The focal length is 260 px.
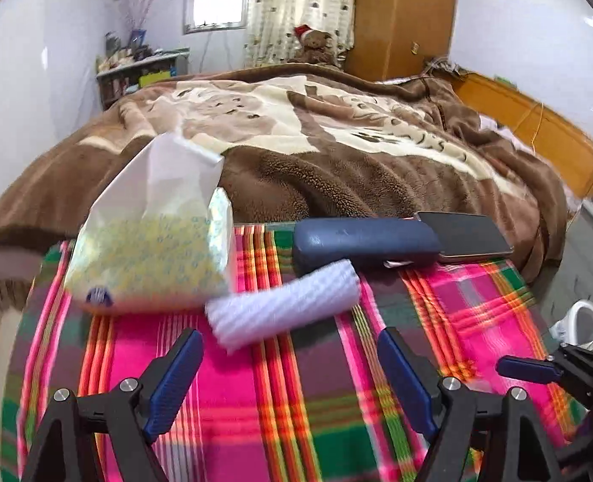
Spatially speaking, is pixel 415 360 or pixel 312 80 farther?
pixel 312 80

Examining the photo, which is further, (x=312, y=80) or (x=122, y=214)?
(x=312, y=80)

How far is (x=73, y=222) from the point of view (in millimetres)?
281

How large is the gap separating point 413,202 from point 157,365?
45.6 cm

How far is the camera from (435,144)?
63.0 centimetres

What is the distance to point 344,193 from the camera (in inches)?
14.81

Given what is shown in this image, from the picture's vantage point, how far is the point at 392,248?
0.215 meters

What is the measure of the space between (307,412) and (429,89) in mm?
1613

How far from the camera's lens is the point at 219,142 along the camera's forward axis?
1.648 ft

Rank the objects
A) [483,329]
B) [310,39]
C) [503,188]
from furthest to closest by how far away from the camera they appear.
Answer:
[310,39] > [503,188] > [483,329]

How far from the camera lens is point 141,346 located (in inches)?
6.05

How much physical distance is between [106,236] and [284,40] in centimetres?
241.1

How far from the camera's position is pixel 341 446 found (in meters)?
0.120

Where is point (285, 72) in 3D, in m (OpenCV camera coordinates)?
(-0.055, -0.873, 1.147)

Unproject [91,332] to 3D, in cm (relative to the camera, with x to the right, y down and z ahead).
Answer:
(-16.4, 7.0, 15.1)

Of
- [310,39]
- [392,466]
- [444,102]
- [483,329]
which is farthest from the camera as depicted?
[310,39]

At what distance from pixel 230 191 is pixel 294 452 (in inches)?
12.92

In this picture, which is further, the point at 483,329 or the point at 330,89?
the point at 330,89

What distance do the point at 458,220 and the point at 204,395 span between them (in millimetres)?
328

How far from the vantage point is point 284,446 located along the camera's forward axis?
11.9 centimetres

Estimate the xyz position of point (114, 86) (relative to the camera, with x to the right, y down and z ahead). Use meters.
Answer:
(-1.434, -1.278, 1.433)

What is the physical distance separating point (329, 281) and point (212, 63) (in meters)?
2.438

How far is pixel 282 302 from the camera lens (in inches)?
6.20
